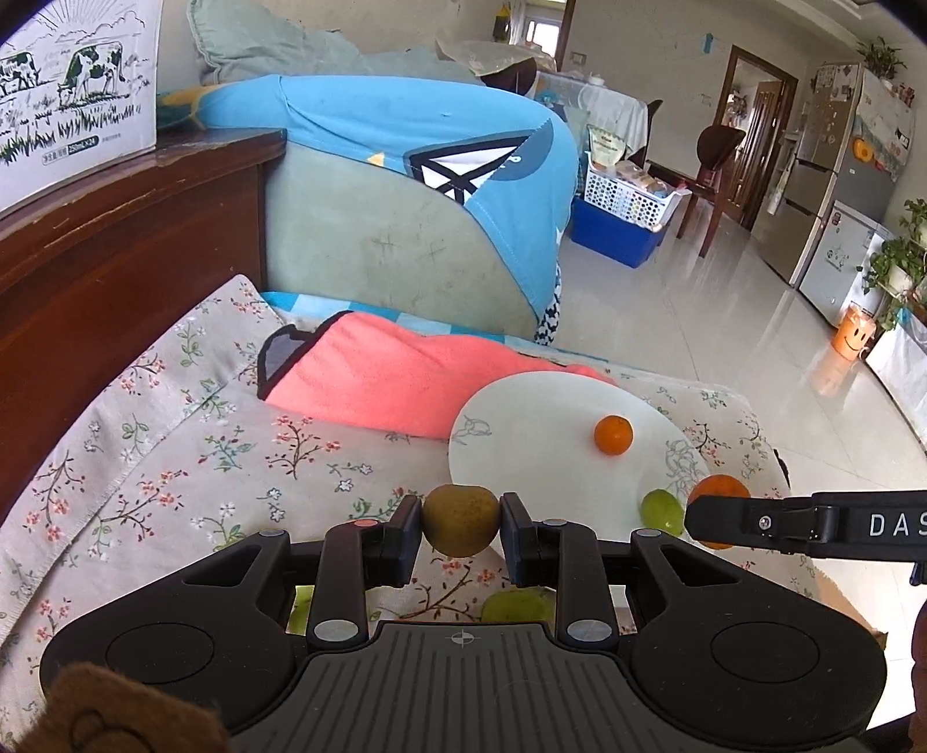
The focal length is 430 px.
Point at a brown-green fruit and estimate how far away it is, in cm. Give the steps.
Location: (458, 516)
Opposite edges: (457, 557), (463, 485)
Apparent size = √((463 − 457)² + (557 − 485)²) = 72 px
True size ≈ 2.4 cm
Distance = focal length × true size / apparent size = 430 × 2.4 / 72 = 14.3 cm
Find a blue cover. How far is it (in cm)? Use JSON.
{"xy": [410, 126], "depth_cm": 33.9}
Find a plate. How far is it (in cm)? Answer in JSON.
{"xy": [522, 435], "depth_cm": 31.4}
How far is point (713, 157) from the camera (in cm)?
183.1
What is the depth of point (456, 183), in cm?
36.4
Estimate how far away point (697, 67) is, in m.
2.96
